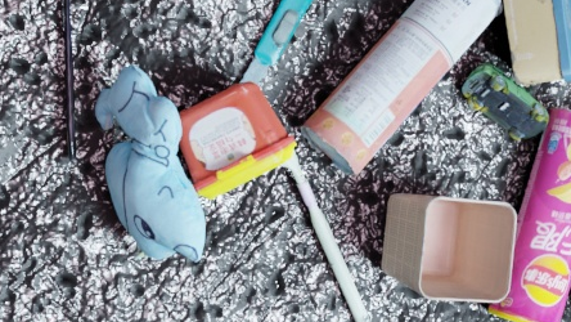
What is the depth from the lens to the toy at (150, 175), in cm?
99.6
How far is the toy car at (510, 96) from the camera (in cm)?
115.1
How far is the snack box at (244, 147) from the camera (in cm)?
102.5
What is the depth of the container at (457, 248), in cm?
108.8
